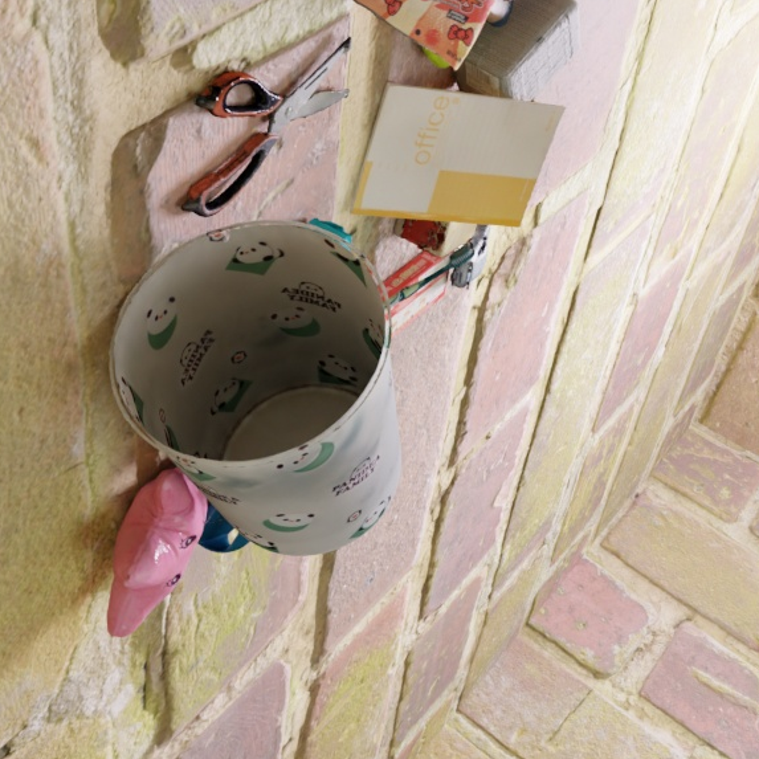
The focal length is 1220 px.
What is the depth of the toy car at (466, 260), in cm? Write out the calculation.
Opposite edges: (476, 227), (469, 287)
Real size across the view ≈ 7.6 cm
Size in pixels = sqrt((476 - 469)^2 + (287 - 227)^2) = 60 px
Depth = focal length * real size / size in pixels = 1220 * 7.6 / 60 = 154.5 cm
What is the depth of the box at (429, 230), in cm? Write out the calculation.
Opposite edges: (454, 83), (430, 252)
Real size across the view ≈ 18.7 cm
Size in pixels = sqrt((454 - 430)^2 + (252 - 83)^2) = 171 px
Depth = focal length * real size / size in pixels = 1220 * 18.7 / 171 = 133.4 cm
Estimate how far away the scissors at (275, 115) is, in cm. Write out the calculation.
Opposite edges: (182, 199), (348, 49)
Real size across the view ≈ 19.1 cm
Size in pixels = sqrt((348 - 182)^2 + (199 - 49)^2) = 224 px
Depth = focal length * real size / size in pixels = 1220 * 19.1 / 224 = 104.0 cm
